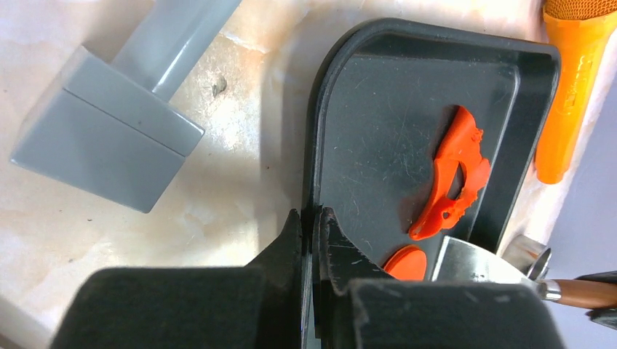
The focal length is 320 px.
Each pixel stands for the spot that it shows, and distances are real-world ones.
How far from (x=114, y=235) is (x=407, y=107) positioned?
0.159 metres

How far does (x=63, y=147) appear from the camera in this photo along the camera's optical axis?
0.225 ft

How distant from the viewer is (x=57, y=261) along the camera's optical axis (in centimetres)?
10.5

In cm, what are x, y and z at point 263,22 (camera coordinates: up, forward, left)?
(5.7, 11.7, 1.9)

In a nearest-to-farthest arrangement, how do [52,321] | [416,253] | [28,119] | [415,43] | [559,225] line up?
[28,119]
[52,321]
[415,43]
[416,253]
[559,225]

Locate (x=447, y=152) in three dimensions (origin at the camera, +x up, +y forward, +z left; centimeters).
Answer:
(1.6, 21.9, -9.4)

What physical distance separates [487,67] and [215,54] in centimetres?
19.2

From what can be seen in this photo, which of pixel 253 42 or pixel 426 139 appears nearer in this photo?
pixel 253 42

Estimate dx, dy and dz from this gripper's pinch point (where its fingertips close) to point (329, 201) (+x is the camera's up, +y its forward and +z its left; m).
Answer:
(0.005, 0.024, -0.009)

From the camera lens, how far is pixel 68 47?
0.282 ft

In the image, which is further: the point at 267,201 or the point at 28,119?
the point at 267,201

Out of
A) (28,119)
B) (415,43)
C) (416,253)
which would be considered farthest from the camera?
(416,253)

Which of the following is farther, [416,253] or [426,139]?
[416,253]

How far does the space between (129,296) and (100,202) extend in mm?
92

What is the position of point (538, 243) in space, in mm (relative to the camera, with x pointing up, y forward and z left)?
(-93, 417, -301)

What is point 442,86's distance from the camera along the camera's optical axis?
0.196m

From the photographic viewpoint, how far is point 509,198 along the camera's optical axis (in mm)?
283

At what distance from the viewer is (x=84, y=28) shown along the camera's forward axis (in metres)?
0.087

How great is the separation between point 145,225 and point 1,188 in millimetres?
42

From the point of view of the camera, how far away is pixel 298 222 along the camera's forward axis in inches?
4.74

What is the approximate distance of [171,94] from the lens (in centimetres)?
8.4

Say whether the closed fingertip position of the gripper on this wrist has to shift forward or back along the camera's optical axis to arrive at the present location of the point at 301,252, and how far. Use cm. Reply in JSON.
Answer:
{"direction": "back", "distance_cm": 5.8}

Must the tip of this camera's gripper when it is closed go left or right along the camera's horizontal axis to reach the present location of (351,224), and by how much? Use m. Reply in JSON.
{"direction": "right", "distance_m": 0.023}

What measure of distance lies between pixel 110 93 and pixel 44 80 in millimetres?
33

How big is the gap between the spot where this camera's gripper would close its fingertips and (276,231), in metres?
0.024

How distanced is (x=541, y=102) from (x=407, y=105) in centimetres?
14.3

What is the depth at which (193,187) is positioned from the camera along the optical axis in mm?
125
